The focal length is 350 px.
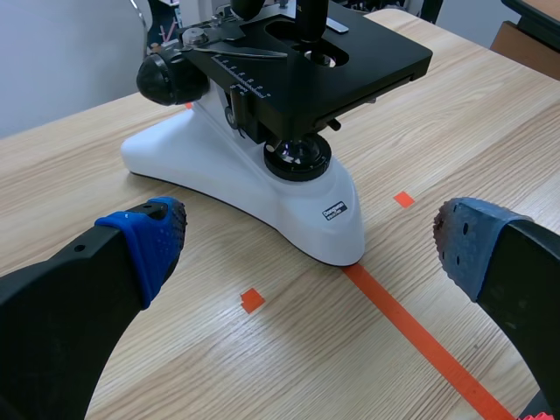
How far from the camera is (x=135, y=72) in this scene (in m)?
1.502

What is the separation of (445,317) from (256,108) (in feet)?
0.841

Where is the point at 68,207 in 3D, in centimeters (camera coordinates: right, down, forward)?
(-24.6, -1.0, 39.1)

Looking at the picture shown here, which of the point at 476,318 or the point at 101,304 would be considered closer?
the point at 101,304

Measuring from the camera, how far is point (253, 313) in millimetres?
319

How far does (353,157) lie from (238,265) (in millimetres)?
216

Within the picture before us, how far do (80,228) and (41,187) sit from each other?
9.1 centimetres

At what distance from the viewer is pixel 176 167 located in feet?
1.235

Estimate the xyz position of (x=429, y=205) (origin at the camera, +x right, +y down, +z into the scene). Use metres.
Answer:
(0.173, -0.013, 0.407)

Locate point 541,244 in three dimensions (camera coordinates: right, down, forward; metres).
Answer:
(0.058, 0.006, 0.077)

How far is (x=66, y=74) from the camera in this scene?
1.196m

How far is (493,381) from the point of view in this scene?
0.286 m

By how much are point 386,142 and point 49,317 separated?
18.39 inches

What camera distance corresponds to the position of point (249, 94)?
0.220 m

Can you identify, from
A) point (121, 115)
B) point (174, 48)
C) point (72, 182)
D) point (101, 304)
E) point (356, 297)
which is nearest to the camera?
point (101, 304)

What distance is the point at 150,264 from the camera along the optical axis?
100 millimetres

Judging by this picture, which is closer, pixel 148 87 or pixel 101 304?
pixel 101 304

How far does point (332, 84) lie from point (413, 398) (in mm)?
251

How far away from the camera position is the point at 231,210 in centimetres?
39.4

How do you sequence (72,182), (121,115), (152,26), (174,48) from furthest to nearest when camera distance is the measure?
(152,26) → (121,115) → (72,182) → (174,48)

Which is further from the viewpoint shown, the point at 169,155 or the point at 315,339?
the point at 169,155

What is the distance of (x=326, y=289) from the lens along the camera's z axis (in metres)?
0.336

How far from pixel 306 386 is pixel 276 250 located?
134 mm
